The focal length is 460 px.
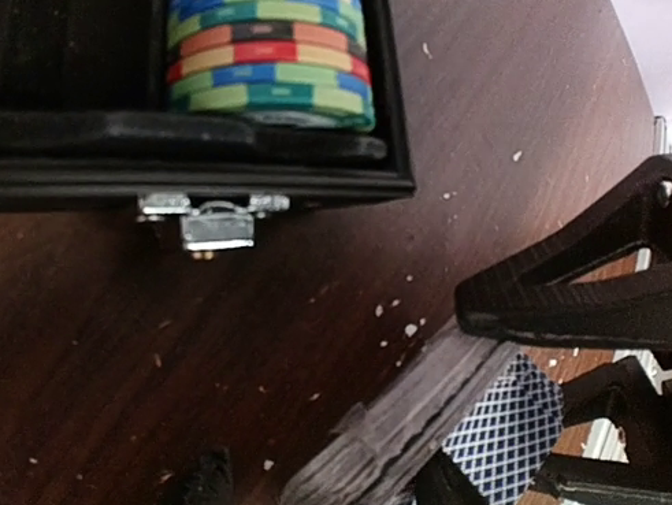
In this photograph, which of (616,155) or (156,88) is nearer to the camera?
(156,88)

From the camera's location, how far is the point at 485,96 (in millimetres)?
183

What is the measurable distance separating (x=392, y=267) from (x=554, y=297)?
2.31 inches

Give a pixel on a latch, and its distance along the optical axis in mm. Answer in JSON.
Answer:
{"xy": [215, 223], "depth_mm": 72}

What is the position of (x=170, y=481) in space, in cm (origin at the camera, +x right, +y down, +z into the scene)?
(-3.7, 5.3, 9.2)

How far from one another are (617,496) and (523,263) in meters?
0.075

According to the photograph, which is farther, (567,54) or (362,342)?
(567,54)

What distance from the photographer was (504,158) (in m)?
0.188

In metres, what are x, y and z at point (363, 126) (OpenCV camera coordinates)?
(0.005, -0.023, 0.084)

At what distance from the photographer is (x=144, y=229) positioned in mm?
93

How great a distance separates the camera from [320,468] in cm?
7.3

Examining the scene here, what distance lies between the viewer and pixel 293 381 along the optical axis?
0.379ft

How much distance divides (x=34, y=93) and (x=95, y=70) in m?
0.014

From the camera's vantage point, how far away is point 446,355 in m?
0.094

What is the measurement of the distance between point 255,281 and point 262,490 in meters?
0.055

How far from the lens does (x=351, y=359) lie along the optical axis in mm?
128

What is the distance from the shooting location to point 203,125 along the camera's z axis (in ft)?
0.202

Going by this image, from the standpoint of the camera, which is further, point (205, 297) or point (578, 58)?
point (578, 58)

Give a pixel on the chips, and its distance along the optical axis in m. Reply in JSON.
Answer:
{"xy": [271, 13], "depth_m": 0.065}
